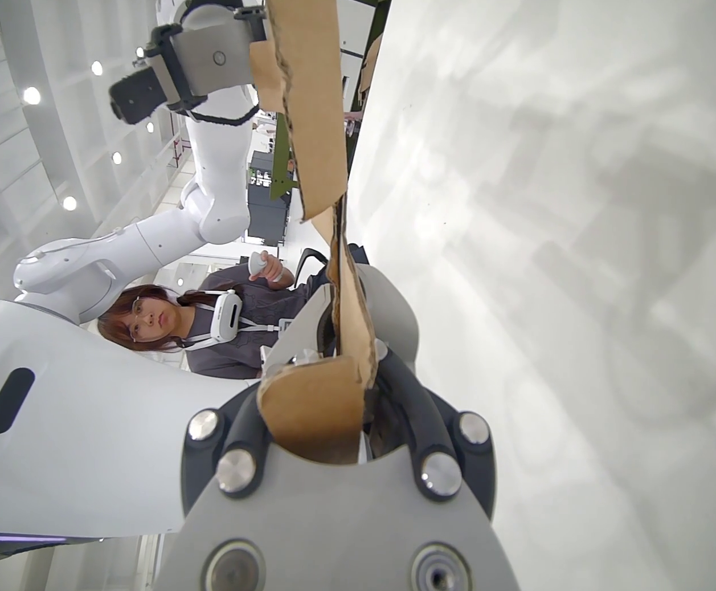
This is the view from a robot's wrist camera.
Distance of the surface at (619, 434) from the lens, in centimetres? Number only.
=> 13.9
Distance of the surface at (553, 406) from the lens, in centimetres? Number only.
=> 17.7
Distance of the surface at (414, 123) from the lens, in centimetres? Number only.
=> 35.3
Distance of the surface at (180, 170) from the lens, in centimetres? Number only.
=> 556.5
